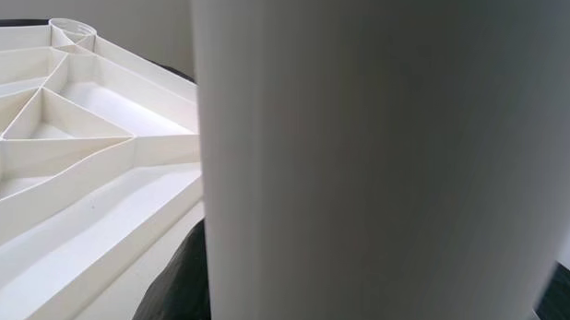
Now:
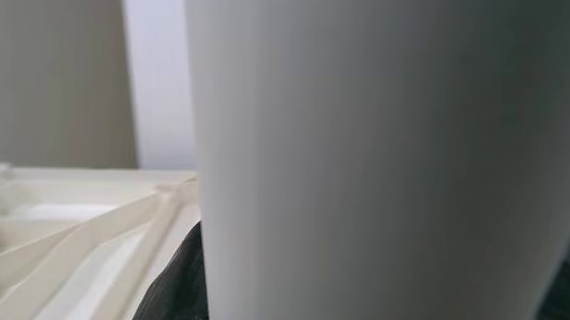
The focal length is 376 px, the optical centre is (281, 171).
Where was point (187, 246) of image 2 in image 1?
on the gripper
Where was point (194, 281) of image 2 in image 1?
on the gripper
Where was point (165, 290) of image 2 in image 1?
on the gripper
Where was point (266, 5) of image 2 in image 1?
out of view
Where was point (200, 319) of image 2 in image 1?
on the gripper
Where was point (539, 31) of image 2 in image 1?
out of view
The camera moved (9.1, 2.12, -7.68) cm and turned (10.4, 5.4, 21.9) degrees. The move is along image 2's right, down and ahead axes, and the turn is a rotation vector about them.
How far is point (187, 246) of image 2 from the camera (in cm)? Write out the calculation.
In image 1: it moves with the camera, so can't triangulate
Depth by eye ~ 7.2 cm
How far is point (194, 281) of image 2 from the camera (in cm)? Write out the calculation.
In image 1: it moves with the camera, so can't triangulate
Depth by eye ~ 6.5 cm
